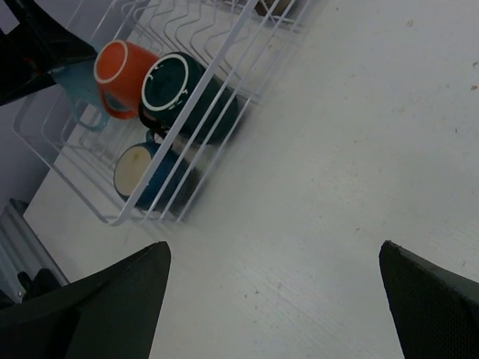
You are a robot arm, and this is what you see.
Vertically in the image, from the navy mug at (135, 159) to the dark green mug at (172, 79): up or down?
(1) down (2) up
(2) up
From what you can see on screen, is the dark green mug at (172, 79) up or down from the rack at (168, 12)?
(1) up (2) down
(2) down
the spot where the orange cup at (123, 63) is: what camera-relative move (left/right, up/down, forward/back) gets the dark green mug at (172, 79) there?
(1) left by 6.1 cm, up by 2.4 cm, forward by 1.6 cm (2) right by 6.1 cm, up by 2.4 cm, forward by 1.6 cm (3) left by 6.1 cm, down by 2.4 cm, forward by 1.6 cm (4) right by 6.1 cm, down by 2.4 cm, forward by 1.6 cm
(1) left by 6.1 cm, up by 2.4 cm, forward by 1.6 cm
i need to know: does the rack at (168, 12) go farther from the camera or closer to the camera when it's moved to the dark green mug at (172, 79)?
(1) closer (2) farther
(1) closer
